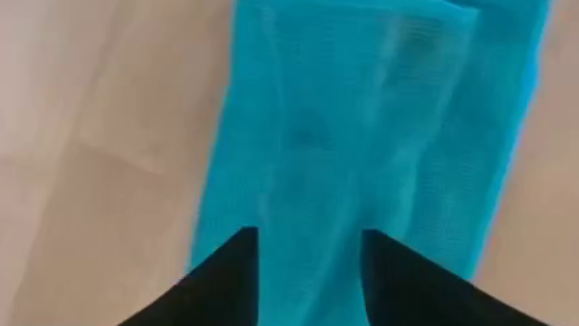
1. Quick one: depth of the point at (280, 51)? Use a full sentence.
Relative to the camera, the point at (280, 51) sits at a depth of 14.0 cm.
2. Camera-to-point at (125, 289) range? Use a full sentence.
The point at (125, 289) appears at a camera distance of 16.8 cm.
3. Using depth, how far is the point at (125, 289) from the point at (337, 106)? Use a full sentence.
The point at (125, 289) and the point at (337, 106) sit about 10.8 cm from each other.
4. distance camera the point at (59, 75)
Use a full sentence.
The point at (59, 75) lies at roughly 14.7 cm from the camera.
